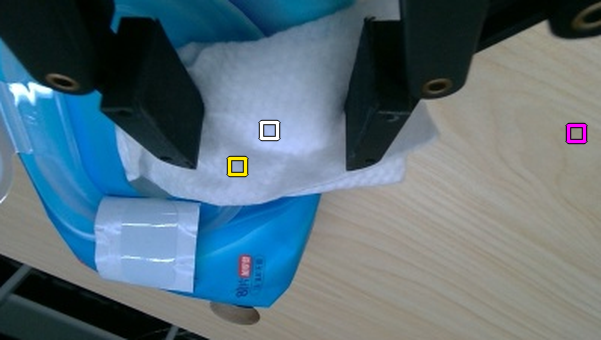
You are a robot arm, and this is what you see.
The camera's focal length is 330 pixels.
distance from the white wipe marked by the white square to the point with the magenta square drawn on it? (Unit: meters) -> roughly 0.148 metres
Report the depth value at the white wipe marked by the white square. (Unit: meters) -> roughly 0.093 metres
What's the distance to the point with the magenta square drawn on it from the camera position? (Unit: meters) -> roughly 0.149 metres
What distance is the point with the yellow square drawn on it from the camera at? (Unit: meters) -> roughly 0.099 metres
